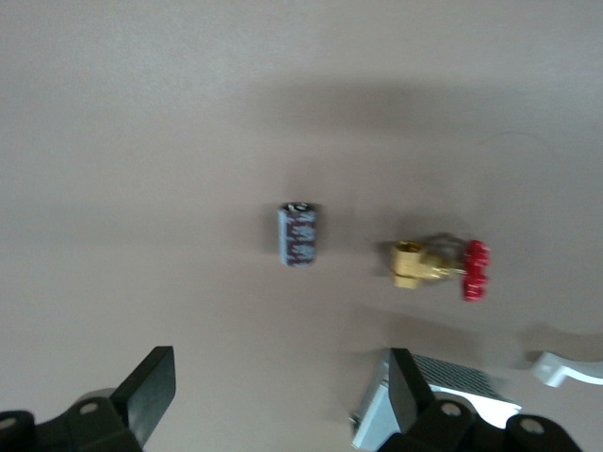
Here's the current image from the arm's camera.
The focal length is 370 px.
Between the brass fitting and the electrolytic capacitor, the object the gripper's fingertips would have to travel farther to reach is the brass fitting.
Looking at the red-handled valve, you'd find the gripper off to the left in this shot.
